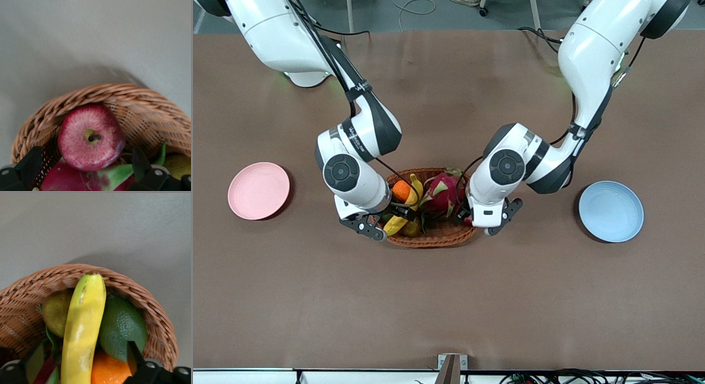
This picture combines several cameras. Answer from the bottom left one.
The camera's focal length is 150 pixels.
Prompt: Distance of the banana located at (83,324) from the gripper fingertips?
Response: approx 24 mm

